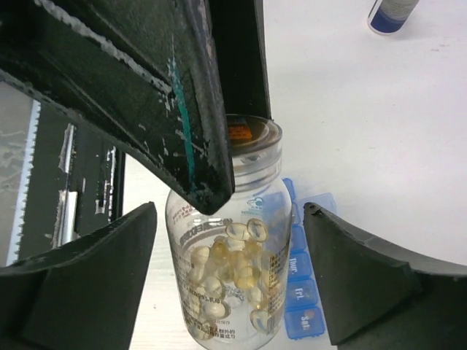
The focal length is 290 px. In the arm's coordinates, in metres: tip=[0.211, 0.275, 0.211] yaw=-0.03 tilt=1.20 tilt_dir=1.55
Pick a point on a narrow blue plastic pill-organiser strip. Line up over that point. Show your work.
Narrow blue plastic pill-organiser strip: at (303, 317)
Going straight down, the gripper lands at: (229, 208)
Error right in the picture ≈ 0.067 m
Error up in the picture ≈ -0.079 m
Picture right, in the arm's axes = (cos(yaw), sin(yaw)) = (cos(-0.03), sin(-0.03)) = (1.000, -0.030)
Picture up, in the arm's axes = (-sin(yaw), cos(yaw)) = (0.030, 1.000)
Move = error right · picture right + error up · picture up = 0.067 · (1.000, -0.030) + (-0.079) · (0.030, 1.000) = (0.065, -0.081) m
Target = tip + move = (0.211, 0.275) + (0.065, -0.081) = (0.276, 0.194) m
Distance to move = √(0.065² + (-0.081)²) = 0.104 m
Lined up already (within 0.02 m)? 0.104 ≥ 0.02, so no
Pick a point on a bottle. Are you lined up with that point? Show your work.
Bottle: at (230, 253)
Going straight down, the gripper lands at: (229, 208)
Error right in the picture ≈ 0.002 m
Error up in the picture ≈ -0.026 m
Picture right, in the arm's axes = (cos(yaw), sin(yaw)) = (cos(-0.03), sin(-0.03)) = (1.000, -0.030)
Picture up, in the arm's axes = (-sin(yaw), cos(yaw)) = (0.030, 1.000)
Move = error right · picture right + error up · picture up = 0.002 · (1.000, -0.030) + (-0.026) · (0.030, 1.000) = (0.001, -0.026) m
Target = tip + move = (0.211, 0.275) + (0.001, -0.026) = (0.212, 0.249) m
Distance to move = √(0.001² + (-0.026)²) = 0.026 m
Lined up (within 0.02 m)? 0.026 ≥ 0.02, so no
